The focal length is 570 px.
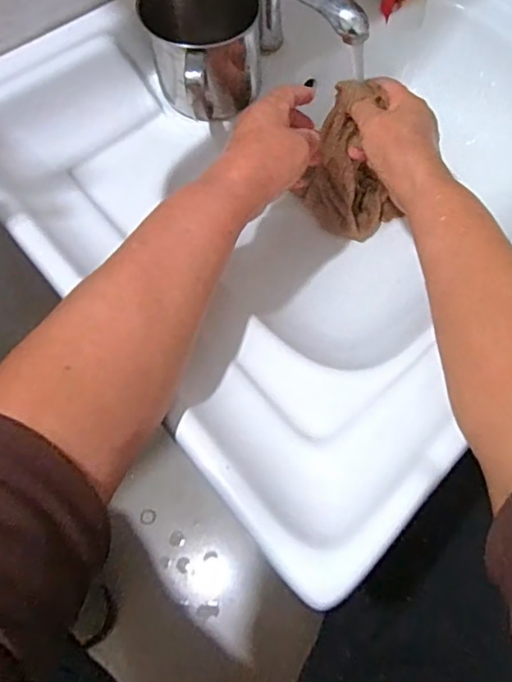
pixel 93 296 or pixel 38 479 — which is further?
pixel 93 296

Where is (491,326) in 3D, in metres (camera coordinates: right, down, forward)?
(0.147, -0.009, 0.346)

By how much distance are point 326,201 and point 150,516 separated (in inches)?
28.89

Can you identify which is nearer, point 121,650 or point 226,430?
point 226,430

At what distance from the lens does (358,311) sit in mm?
536

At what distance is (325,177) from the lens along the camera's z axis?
22.29 inches

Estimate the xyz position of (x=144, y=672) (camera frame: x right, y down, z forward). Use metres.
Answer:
(-0.156, 0.483, 1.045)

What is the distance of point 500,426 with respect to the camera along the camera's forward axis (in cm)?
33.6

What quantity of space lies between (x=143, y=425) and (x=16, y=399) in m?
0.072

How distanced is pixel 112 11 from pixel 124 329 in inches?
12.96

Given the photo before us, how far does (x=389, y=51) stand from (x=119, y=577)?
0.929 m

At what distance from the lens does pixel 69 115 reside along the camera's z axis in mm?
507

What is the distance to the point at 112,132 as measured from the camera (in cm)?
52.5

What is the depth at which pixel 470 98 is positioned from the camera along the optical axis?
23.54 inches

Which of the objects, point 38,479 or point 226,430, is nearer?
point 38,479

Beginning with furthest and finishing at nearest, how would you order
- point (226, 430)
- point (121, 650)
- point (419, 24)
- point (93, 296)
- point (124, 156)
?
point (121, 650) > point (419, 24) > point (124, 156) > point (226, 430) > point (93, 296)

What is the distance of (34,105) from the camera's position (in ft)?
1.619

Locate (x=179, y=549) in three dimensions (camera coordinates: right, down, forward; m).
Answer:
(-0.118, 0.334, 1.103)

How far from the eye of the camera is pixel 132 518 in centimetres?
111.8

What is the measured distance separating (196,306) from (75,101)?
10.17 inches

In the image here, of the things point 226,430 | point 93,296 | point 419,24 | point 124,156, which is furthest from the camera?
point 419,24

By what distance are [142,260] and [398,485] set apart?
216mm

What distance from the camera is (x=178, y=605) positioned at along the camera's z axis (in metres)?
1.074
